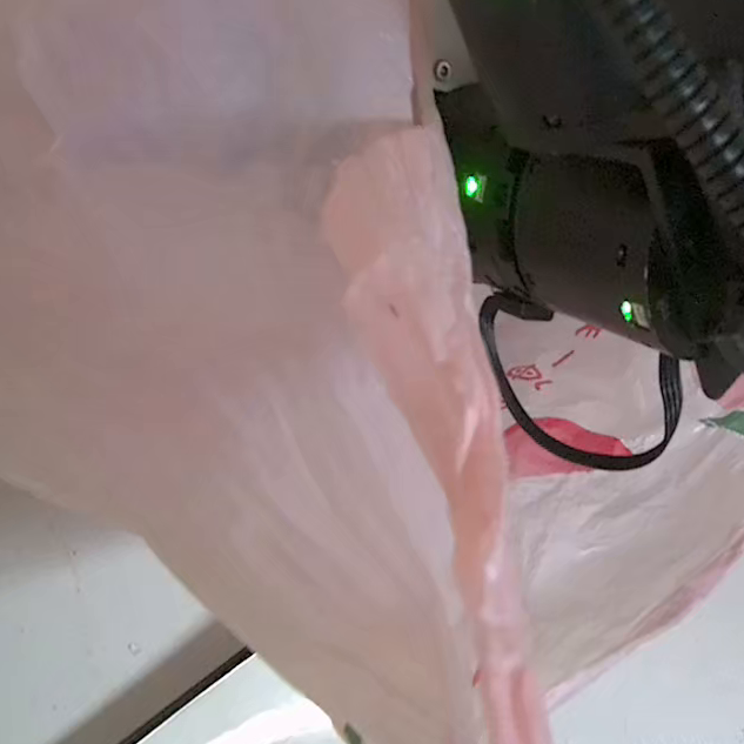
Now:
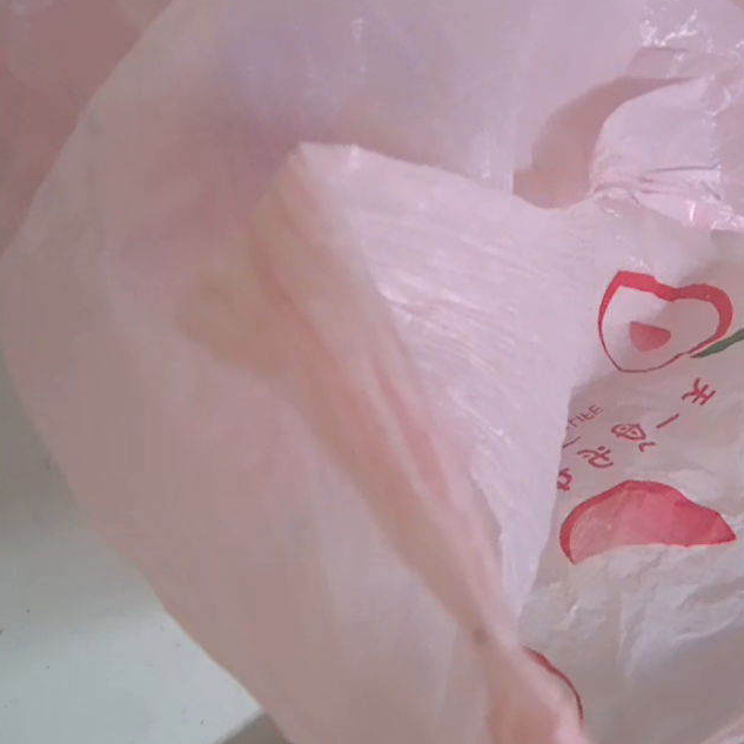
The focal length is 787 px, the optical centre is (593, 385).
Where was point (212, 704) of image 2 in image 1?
[62, 689]
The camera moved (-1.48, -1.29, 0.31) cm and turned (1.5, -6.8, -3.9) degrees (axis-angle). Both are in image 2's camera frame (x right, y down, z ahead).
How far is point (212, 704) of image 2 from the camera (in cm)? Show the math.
Match in image 1: (62, 689)
Lens distortion: small, but non-square pixels can throw off triangulation
Depth ≈ 24.4 cm
